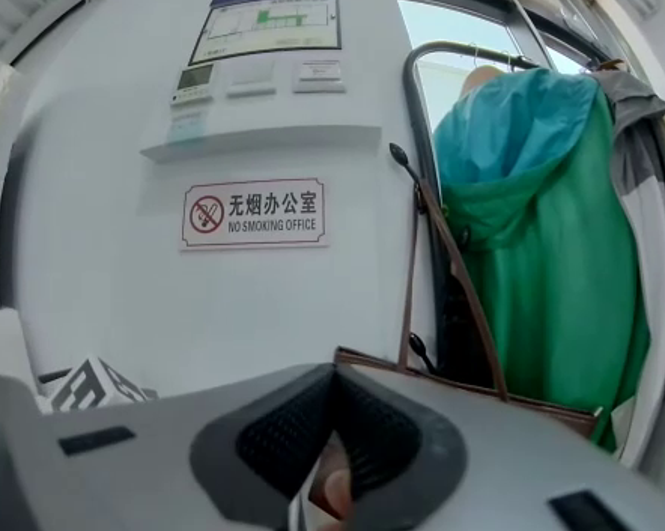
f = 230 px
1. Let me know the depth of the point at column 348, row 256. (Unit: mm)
351 millimeters.
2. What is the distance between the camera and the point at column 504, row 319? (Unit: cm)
30.4 centimeters.
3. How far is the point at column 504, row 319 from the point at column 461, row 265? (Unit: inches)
5.9 inches.
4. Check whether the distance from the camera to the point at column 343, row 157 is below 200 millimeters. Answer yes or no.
No.
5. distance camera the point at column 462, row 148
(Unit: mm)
304 millimeters.
